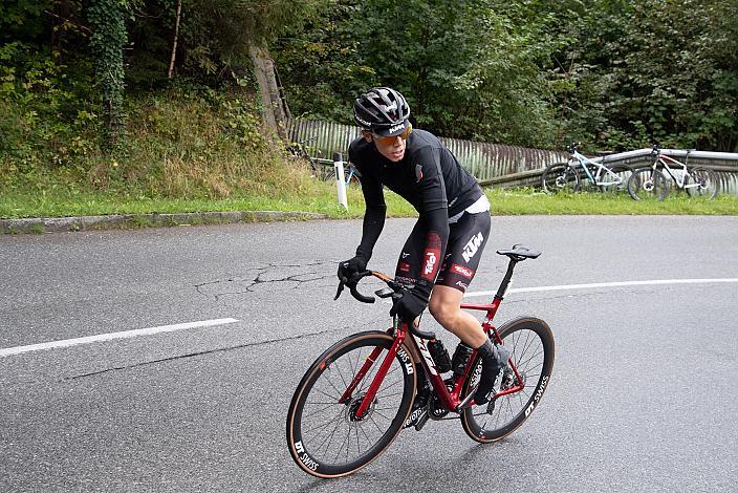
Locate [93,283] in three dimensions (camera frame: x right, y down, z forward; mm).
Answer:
(-2689, 364, 7242)

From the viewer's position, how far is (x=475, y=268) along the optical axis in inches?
163

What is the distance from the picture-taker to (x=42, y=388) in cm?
477

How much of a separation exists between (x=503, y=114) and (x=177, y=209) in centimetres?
1215

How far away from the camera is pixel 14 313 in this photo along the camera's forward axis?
621 centimetres

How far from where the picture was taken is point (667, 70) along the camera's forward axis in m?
22.5

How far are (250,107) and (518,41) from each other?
26.0 feet

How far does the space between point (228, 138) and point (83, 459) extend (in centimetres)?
1138

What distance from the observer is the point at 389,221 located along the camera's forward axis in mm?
11453

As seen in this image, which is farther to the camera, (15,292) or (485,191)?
(485,191)

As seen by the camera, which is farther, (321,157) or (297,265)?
(321,157)

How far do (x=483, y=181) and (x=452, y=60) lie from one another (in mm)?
4099

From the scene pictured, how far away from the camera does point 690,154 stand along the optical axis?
16578mm

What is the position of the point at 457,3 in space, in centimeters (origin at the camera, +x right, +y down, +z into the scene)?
(240, -657, 2008)

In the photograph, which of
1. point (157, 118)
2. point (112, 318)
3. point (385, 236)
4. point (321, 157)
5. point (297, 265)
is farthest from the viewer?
point (321, 157)

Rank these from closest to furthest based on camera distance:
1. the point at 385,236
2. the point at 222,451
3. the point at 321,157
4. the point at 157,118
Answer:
the point at 222,451 → the point at 385,236 → the point at 157,118 → the point at 321,157

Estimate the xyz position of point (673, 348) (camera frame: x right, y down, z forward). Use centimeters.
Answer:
(255, 85, 620)

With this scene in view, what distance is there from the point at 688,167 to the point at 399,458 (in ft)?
47.4

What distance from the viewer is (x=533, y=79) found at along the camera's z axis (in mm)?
20844

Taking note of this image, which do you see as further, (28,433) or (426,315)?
(426,315)

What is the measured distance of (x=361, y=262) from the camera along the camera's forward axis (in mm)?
3822

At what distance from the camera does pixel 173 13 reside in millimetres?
15305

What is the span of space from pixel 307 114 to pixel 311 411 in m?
16.0
